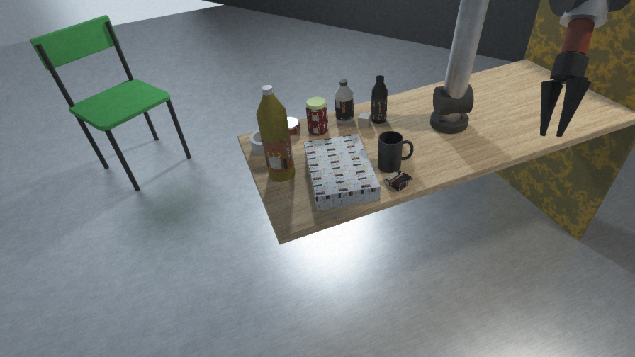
Along the viewing direction, how far away is the mug near 391,151?
117.0cm from the camera.

the bottle near 344,103 vs the surface at 341,200, which is further away
That's the bottle near 344,103.

Now determine: the surface at 339,194 or the surface at 95,302, which is farther from the camera?
It's the surface at 95,302.

